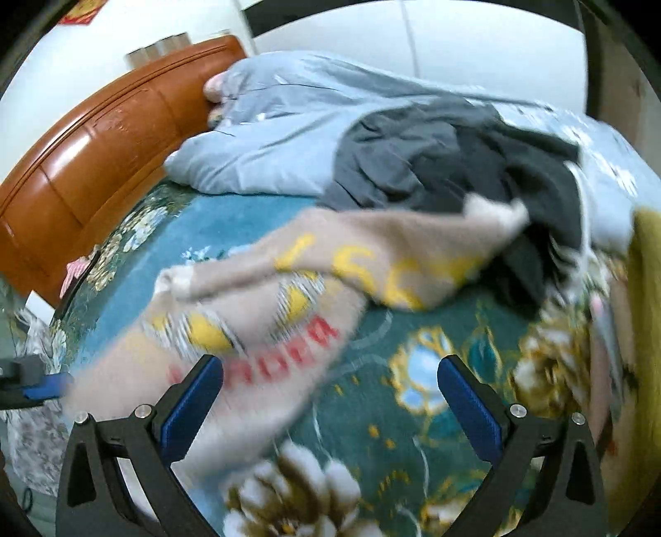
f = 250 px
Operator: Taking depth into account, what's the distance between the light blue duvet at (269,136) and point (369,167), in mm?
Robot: About 361 mm, straight-line.
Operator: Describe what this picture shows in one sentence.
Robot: A two-jawed black gripper with blue pads reaches toward a bed with a brown headboard, where a beige cloth with yellow and red lettering, a dark grey garment and a light blue duvet lie on a teal floral cover.
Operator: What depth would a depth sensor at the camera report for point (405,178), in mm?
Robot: Around 301 mm.
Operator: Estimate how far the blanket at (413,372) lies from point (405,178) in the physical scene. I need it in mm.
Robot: 236 mm or so.
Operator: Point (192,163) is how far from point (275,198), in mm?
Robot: Looks like 335 mm.
